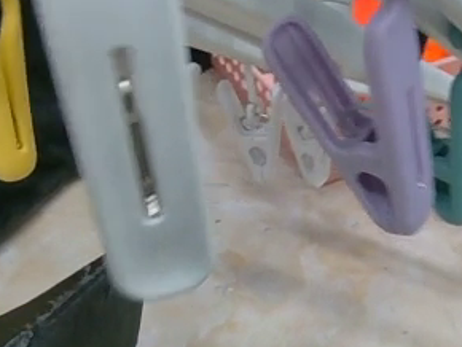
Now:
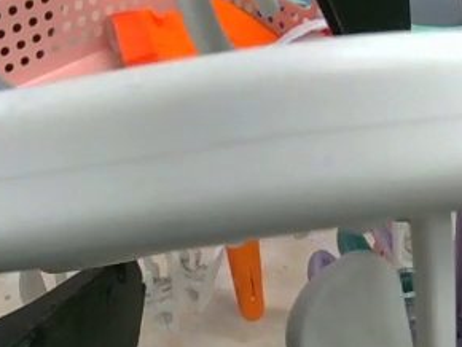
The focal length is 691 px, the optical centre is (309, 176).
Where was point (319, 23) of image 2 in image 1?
out of view
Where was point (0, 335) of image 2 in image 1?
on the gripper
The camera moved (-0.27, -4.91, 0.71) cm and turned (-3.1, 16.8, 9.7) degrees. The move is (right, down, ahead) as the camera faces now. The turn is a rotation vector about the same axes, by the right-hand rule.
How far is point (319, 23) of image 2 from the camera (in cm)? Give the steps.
Same point in image 1: out of view, so can't triangulate
Depth: about 52.3 cm
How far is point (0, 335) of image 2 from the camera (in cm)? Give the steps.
Same point in image 1: it moves with the camera, so can't triangulate
Depth: about 9.5 cm
